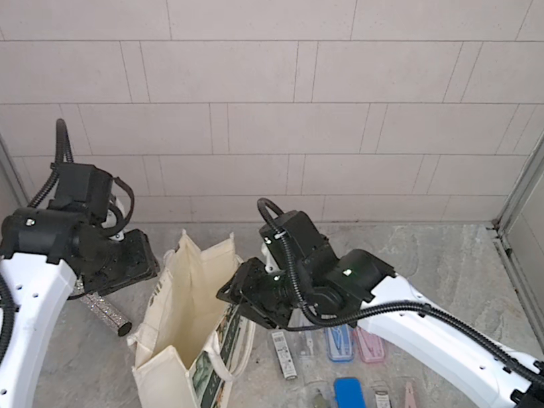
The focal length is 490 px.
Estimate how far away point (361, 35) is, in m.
0.903
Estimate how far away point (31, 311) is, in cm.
46.1
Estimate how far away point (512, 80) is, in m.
0.965
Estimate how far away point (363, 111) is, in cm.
102.3
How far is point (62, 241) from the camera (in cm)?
49.3
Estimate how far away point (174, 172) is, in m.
1.134
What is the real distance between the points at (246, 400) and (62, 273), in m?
0.530
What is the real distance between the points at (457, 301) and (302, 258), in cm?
61.6
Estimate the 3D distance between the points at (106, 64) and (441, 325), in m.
0.775
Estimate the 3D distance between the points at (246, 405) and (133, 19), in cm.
72.8
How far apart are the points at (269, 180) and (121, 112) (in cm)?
35.9
